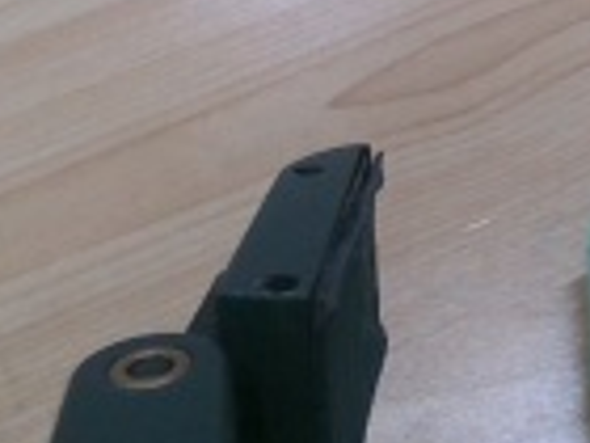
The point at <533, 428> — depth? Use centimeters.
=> 14.0
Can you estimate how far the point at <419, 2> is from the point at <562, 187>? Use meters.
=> 0.053
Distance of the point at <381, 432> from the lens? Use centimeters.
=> 14.4
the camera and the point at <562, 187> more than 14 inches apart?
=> no
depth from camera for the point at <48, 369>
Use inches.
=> 6.3
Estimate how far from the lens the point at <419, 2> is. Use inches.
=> 7.5
